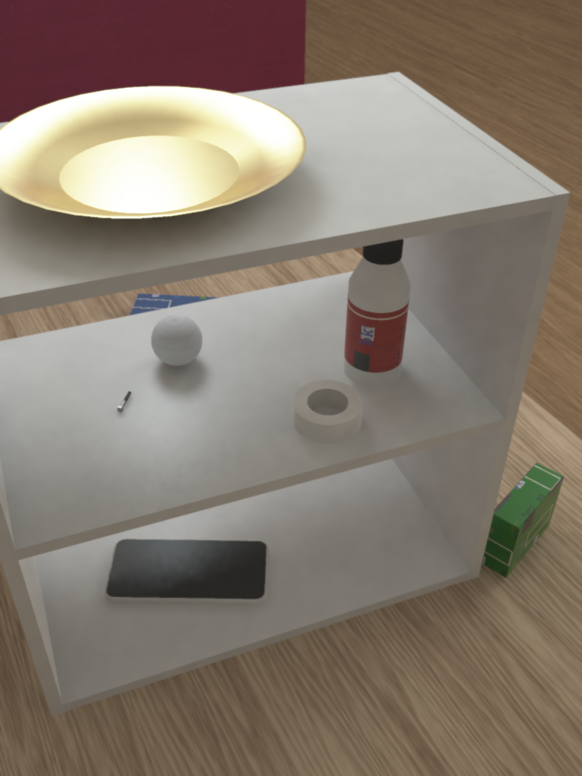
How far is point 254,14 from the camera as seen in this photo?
1170mm

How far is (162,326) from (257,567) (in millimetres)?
245

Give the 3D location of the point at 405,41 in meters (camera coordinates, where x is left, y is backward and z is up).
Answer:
(-0.570, -4.167, 1.731)

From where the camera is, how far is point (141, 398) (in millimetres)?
674

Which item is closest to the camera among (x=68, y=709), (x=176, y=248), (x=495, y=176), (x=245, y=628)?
(x=176, y=248)

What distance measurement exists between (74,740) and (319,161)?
0.483m

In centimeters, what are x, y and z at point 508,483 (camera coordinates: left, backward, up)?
(-23.1, -88.4, -10.2)

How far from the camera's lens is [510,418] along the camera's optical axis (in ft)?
2.167

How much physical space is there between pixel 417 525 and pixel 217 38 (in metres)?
0.746

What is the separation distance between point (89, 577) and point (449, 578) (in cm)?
33.4

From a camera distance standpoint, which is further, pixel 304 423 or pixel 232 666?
pixel 232 666

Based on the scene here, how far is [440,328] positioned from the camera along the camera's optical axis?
2.384ft

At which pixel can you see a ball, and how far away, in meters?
(176,339), 0.679 meters

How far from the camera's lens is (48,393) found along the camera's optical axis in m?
0.678

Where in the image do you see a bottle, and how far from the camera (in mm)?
(377, 316), 644 mm

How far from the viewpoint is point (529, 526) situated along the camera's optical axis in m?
0.770

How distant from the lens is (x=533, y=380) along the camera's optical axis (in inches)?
81.37

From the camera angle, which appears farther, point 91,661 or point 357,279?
point 91,661

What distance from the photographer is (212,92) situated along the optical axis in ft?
2.006
